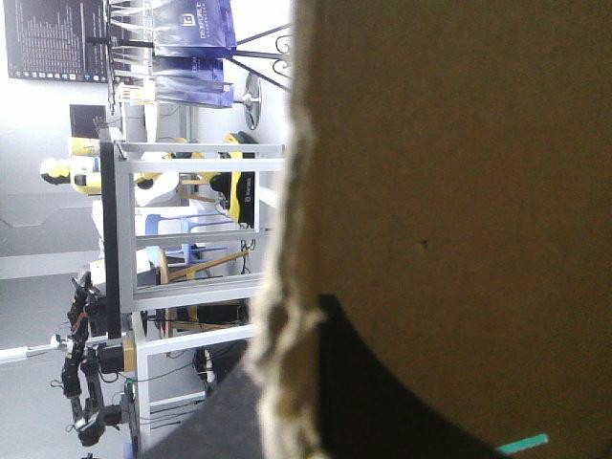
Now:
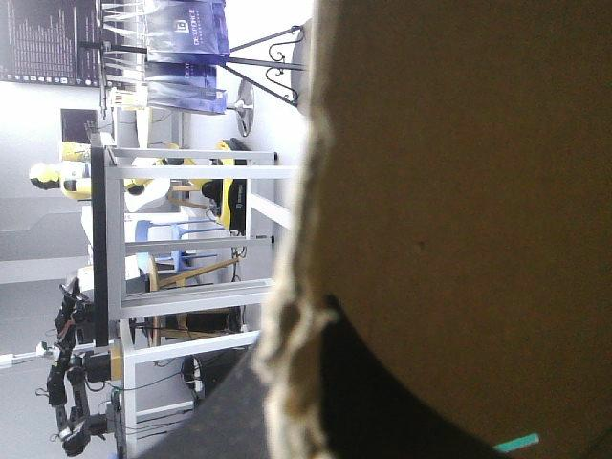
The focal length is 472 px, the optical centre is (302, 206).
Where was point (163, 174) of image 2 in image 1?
[172, 168]
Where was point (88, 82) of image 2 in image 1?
[96, 78]
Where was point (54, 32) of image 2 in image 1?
[62, 29]
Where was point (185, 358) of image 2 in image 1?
[196, 349]
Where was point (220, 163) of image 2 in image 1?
[228, 156]
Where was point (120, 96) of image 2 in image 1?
[127, 91]
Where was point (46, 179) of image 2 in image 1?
[56, 174]
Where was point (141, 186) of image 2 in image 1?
[150, 181]
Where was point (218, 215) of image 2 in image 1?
[227, 208]
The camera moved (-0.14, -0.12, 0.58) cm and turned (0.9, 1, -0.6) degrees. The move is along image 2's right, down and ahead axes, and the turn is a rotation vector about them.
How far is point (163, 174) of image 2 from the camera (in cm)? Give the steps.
Match in image 1: (172, 168)
Lens distortion: small
With the camera's turn undone = (172, 168) rotated by (-0.9, -1, 0.6) degrees = (164, 174)
Disparity in x = 164 - 163 = 1 px, too small to triangulate
Depth by eye ≈ 191.3 cm
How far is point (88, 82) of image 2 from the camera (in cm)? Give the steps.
Match in image 1: (96, 78)
Lens distortion: small
With the camera's turn undone = (96, 78) rotated by (-0.9, -1, 0.6) degrees = (88, 83)
Disparity in y = 83 - 82 = 1 px, too small to triangulate
Depth by eye ≈ 487.5 cm
